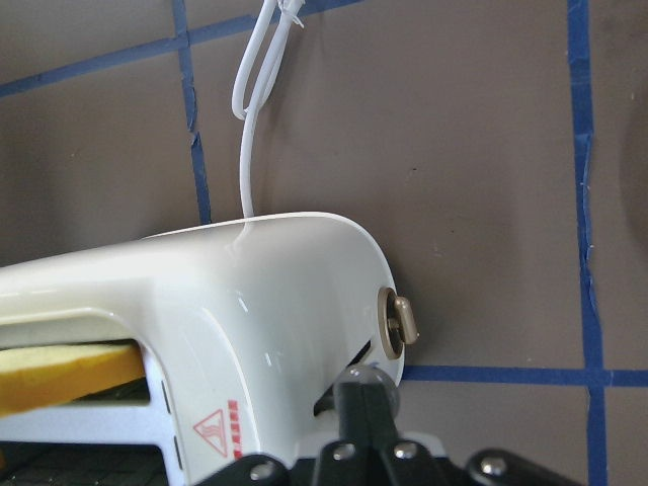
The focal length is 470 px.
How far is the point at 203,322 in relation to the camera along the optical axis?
6.32 inches

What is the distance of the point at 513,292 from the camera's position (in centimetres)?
27.7

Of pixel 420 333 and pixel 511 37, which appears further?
pixel 420 333

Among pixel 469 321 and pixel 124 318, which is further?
pixel 469 321

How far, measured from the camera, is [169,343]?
16.4 centimetres

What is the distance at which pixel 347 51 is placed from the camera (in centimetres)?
29.2

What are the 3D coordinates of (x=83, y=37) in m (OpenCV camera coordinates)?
(-0.185, -0.157, 0.358)

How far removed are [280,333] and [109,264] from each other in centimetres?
7.3

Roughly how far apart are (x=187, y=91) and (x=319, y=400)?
25.1 cm

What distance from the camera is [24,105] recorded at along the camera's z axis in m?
0.39

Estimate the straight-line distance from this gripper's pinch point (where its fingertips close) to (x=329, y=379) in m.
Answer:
0.02

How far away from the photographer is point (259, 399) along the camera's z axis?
0.513 ft

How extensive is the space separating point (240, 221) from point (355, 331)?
0.443ft

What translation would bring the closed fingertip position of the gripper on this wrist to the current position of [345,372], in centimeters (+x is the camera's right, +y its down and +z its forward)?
(-0.5, -1.1, 1.1)

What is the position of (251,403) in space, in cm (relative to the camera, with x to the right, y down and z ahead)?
(-2.5, 5.3, 15.6)

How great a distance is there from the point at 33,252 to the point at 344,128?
0.974ft

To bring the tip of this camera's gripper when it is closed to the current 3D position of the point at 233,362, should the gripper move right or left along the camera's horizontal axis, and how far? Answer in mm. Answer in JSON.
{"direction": "left", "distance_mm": 43}

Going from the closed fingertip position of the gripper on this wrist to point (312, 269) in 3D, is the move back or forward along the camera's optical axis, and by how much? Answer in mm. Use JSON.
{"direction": "forward", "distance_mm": 45}

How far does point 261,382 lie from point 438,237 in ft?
0.55

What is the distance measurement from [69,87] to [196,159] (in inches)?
5.09

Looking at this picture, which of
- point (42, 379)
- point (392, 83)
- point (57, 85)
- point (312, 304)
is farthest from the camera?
point (57, 85)

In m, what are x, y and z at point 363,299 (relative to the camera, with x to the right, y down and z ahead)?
(0.019, 0.028, 0.236)

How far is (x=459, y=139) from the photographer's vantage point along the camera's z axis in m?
0.28

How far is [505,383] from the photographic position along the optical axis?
28.6cm

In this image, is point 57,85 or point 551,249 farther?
point 57,85

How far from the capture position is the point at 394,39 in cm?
28.1

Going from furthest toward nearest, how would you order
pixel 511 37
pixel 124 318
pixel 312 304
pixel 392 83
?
pixel 392 83 > pixel 511 37 > pixel 312 304 > pixel 124 318
